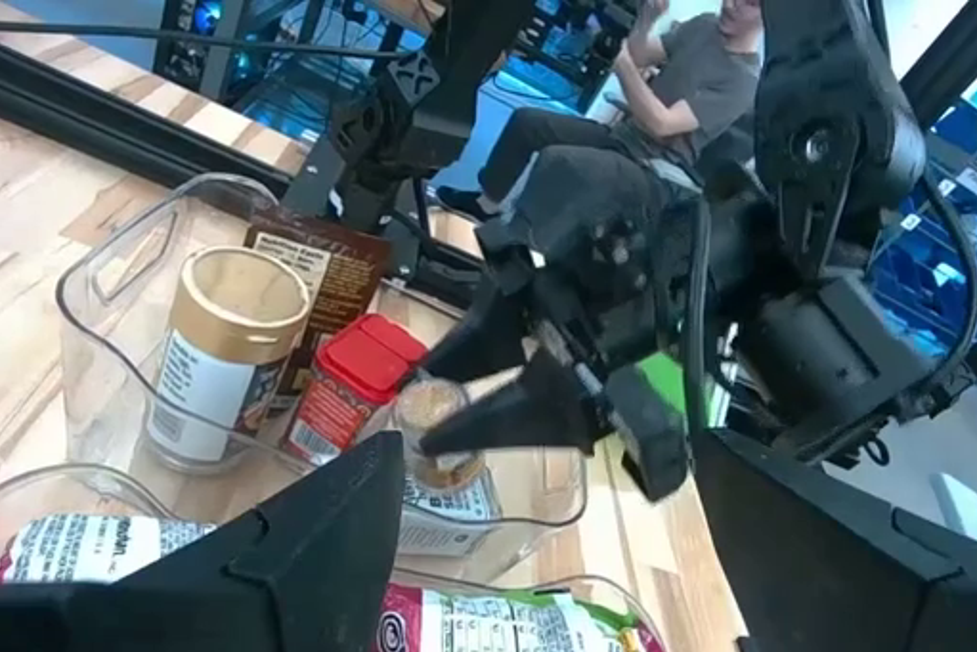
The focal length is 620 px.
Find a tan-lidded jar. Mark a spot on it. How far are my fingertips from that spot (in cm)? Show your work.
Where the fingertips would meet: at (562, 459), depth ≈ 11.0 cm
Tan-lidded jar: at (239, 312), depth ≈ 29.0 cm
Forward = object depth - fingertip depth = 29.0 - 11.0 = 18.0 cm
Right of the fingertips ≈ -13.4 cm
Down from the fingertips ≈ -3.7 cm
Straight-line distance = √(forward² + right² + down²) = √(18.0² + (-13.4)² + (-3.7)²) = 22.7 cm
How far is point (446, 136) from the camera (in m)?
0.477
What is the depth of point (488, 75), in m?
0.458
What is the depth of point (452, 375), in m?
0.331
